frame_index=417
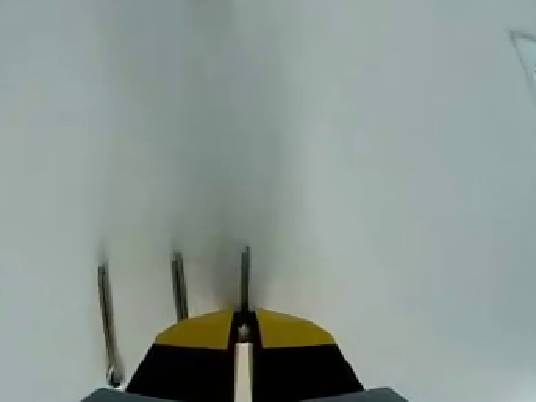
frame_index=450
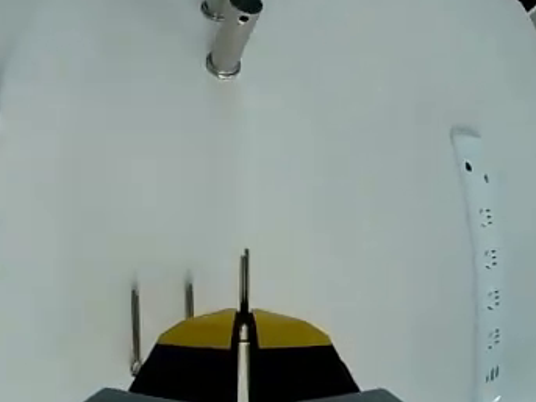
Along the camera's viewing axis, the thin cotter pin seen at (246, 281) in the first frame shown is 5 in out.
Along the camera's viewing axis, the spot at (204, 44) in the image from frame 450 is 9 in out.
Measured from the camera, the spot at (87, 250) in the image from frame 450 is 7 in away.
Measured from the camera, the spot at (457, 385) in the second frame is 9 in away.
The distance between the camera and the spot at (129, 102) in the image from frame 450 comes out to 8 in.
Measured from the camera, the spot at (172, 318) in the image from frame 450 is 7 in away.
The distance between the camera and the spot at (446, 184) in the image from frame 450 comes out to 11 in.
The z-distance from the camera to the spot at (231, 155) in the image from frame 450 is 8 in.
